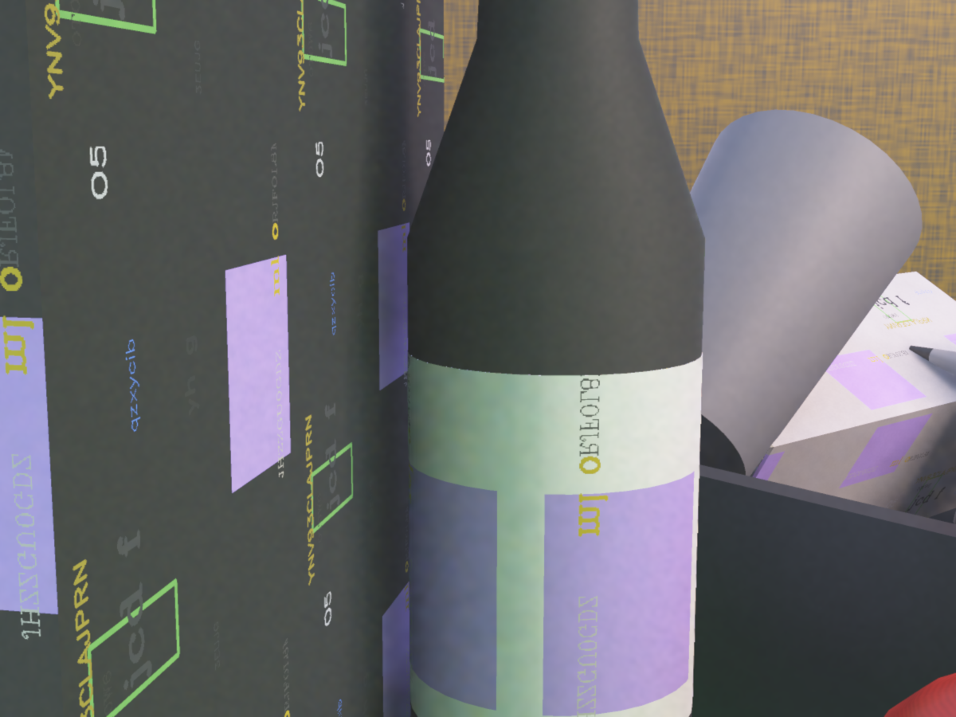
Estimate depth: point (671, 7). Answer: 80.6 cm
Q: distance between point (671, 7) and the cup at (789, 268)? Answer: 43.7 cm
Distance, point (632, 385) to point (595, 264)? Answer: 2.4 cm
